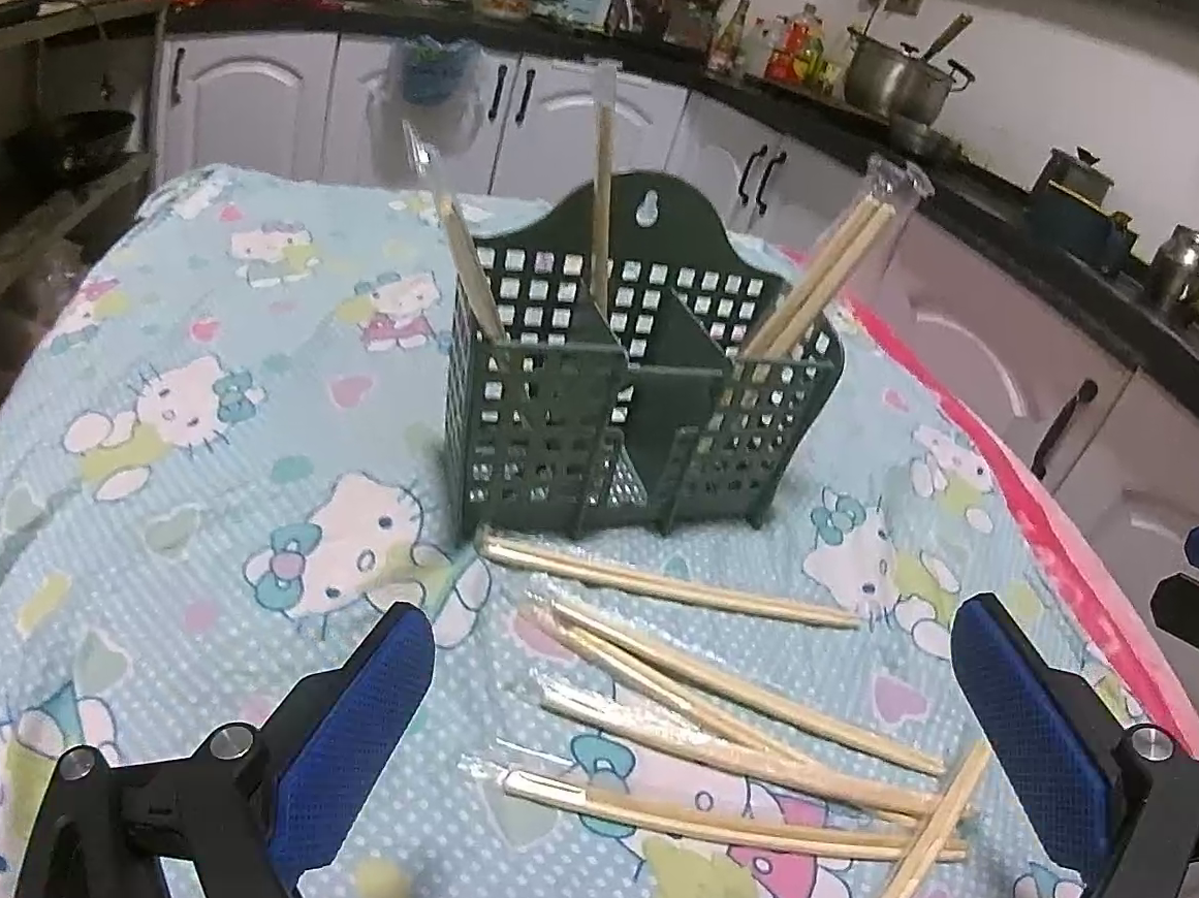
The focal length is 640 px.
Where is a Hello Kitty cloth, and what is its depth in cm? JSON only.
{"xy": [199, 495], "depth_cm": 23.8}
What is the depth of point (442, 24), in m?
1.06
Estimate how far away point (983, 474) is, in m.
0.47
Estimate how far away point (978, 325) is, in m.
0.69
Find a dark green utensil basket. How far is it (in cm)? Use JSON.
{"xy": [584, 421], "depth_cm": 26.6}
